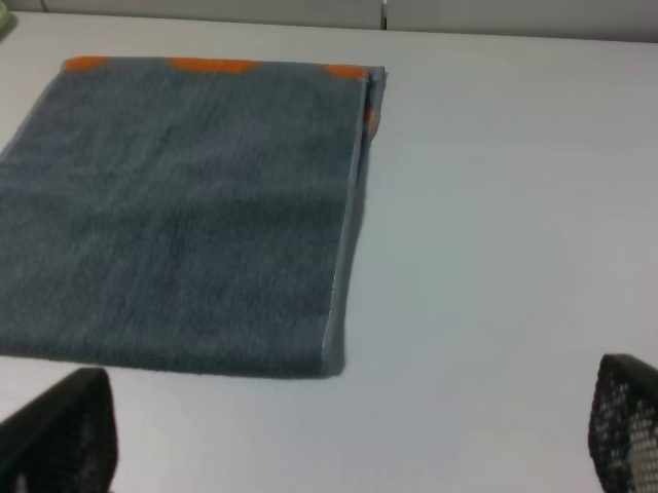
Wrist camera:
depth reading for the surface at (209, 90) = 60 centimetres
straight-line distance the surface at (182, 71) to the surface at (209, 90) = 4 centimetres
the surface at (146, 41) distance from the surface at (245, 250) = 31 centimetres
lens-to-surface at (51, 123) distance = 58 centimetres
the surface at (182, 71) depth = 62 centimetres
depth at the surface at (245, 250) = 47 centimetres
